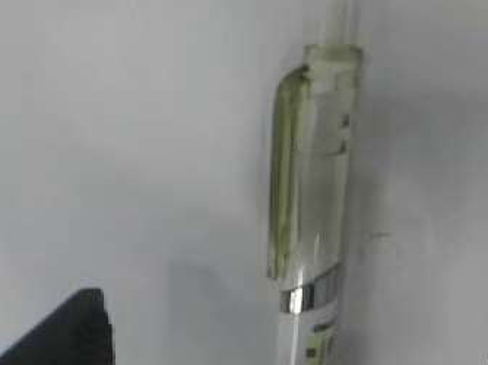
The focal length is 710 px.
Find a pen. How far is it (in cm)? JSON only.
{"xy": [317, 97], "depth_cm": 13.0}
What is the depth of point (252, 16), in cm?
13.6
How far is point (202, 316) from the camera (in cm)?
15.5
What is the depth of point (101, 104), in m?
0.143
